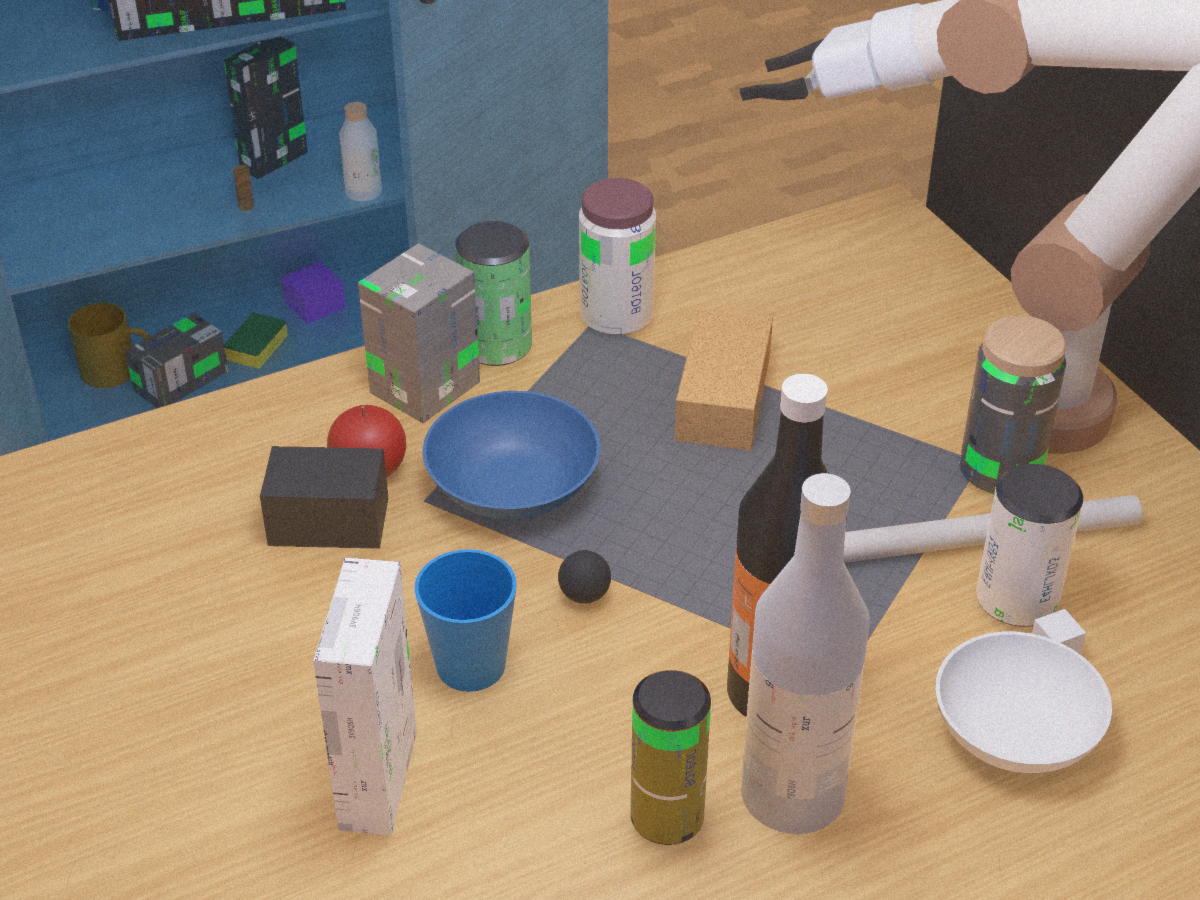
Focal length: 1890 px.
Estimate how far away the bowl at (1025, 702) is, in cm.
137.9
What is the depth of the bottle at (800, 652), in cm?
124.9
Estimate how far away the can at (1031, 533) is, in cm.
153.1
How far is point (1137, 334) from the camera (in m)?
1.767
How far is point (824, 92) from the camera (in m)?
1.629
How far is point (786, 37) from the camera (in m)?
3.619
